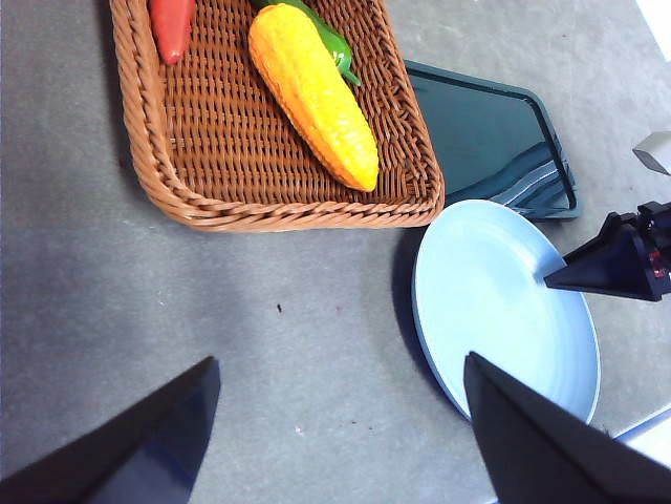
Q: How far would I have to move to get from the brown wicker basket at x=303, y=214 to the spot at pixel x=442, y=285 in a straight line?
[A] 6.6 centimeters
[B] 16.3 centimeters
[C] 4.2 centimeters
[D] 10.4 centimeters
A: [B]
Q: What is the depth value of the brown wicker basket at x=303, y=214?
[A] 43.5 centimeters
[B] 26.0 centimeters
[C] 122.4 centimeters
[D] 73.0 centimeters
A: [B]
Q: Tell me the distance between the spot at pixel x=68, y=256 and the yellow-orange corn at x=314, y=89.
[A] 39.1 centimeters
[B] 26.2 centimeters
[C] 11.7 centimeters
[D] 17.5 centimeters
A: [D]
Q: Find how much deeper the spot at pixel x=298, y=321 is than the spot at pixel x=68, y=256 in this image.
[A] 5.5 centimeters
[B] 3.3 centimeters
A: [A]
